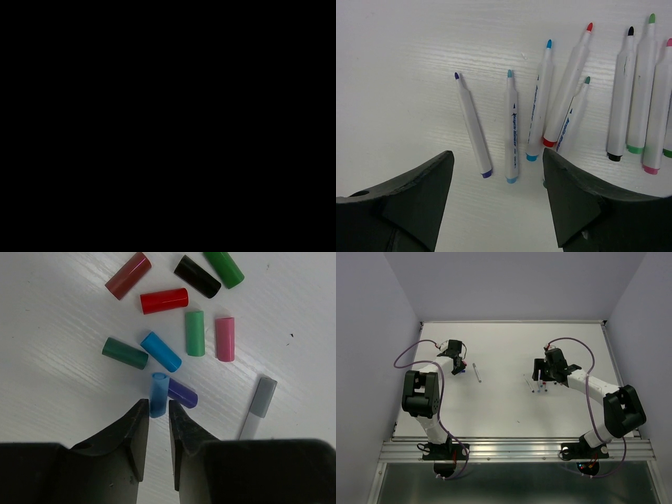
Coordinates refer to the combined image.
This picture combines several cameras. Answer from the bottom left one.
What is the fingertip distance to the grey-capped pen at [257, 408], in inches? No need to be exact. Reply in plain English. -> About 3 inches from the grey-capped pen at [257, 408].
Is the purple cap at [182, 394] right of the gripper or left of it? Reply in plain English. -> I'd say right.
